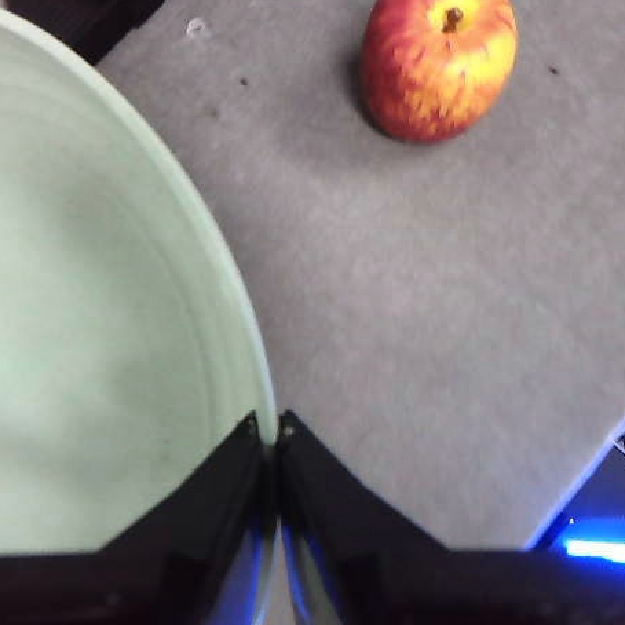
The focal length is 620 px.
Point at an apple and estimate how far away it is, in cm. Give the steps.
Position in the image: (439, 57)
Opposite edges: (359, 59), (515, 59)
Span in pixels = 515 - 359 = 156 px
Actual span ≈ 7.2 cm
Distance = focal length · actual span / span in pixels = 620 · 7.2 / 156 = 28.6 cm
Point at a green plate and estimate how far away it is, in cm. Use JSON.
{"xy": [0, 292], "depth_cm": 17.6}
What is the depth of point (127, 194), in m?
0.142
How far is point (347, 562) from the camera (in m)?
0.071
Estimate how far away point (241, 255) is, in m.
0.324
